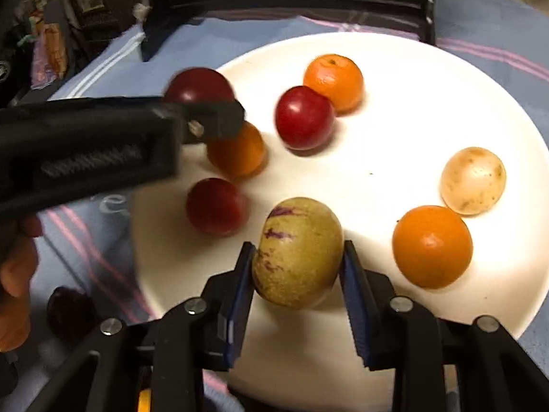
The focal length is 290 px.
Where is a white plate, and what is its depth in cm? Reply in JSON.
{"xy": [429, 104], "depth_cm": 19.4}
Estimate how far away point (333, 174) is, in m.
0.181
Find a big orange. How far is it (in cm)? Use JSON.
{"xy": [432, 242], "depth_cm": 11.1}
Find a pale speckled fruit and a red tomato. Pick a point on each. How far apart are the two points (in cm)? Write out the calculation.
Pale speckled fruit: at (296, 261), depth ≈ 9.3 cm
Red tomato: at (304, 114), depth ≈ 16.8 cm
Difference in the image plane ≈ 6.3 cm
Depth difference = 16.8 − 9.3 = 7.5 cm
Straight-line distance = √(difference in the image plane² + depth difference²) = √(6.3² + 7.5²) = 9.8 cm
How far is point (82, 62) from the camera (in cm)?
143.8
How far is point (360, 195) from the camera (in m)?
0.170
